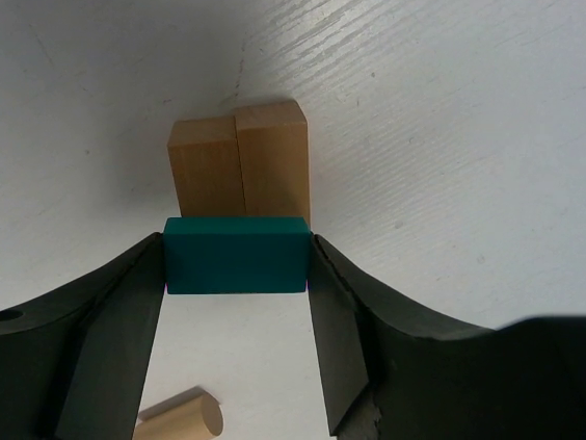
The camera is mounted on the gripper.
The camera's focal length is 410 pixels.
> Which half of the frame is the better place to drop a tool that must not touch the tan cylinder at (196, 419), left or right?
Right
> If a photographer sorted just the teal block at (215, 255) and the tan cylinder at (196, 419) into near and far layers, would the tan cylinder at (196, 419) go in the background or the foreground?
The background
